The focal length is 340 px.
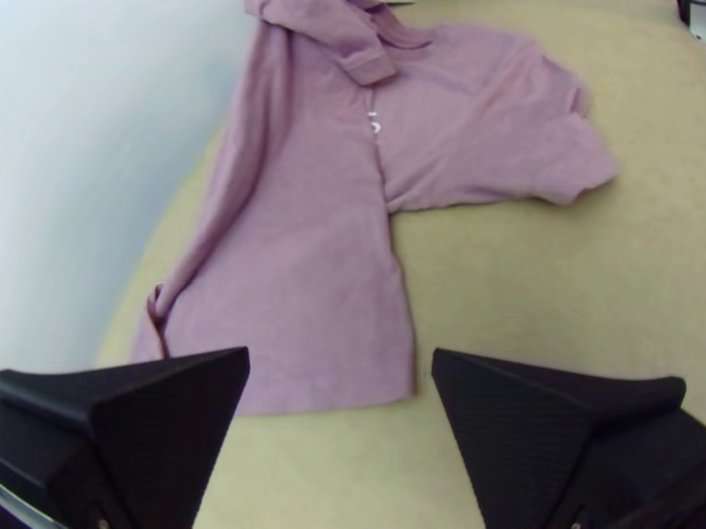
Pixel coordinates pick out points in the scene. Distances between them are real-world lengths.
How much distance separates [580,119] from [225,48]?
606 mm

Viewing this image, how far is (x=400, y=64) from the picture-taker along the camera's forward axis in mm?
333

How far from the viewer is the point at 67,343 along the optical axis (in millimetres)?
393

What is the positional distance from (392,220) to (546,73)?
0.205 meters

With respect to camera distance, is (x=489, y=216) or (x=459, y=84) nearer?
(x=489, y=216)

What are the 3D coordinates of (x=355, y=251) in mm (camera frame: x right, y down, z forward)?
(2, -10, 246)

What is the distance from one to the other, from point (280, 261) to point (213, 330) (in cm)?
9.0

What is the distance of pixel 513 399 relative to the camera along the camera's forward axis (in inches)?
2.54

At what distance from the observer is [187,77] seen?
48.1 centimetres

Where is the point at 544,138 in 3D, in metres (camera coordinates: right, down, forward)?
(0.142, -0.093, 0.208)

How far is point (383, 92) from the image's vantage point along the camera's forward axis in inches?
12.61

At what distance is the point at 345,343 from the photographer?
0.217 m

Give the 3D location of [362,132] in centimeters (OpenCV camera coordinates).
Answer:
(1.0, -12.5, 30.4)

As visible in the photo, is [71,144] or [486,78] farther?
[71,144]

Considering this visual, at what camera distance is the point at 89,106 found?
1.170 feet

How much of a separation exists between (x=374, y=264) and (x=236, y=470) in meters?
0.186

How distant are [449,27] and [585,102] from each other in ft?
0.697

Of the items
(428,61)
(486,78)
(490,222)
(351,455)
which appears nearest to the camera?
(351,455)

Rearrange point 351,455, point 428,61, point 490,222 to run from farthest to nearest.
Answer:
point 428,61 → point 490,222 → point 351,455

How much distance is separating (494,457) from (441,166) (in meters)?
0.215

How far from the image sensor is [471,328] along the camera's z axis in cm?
18.4

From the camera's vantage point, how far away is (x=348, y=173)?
0.941ft

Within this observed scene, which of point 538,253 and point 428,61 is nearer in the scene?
point 538,253
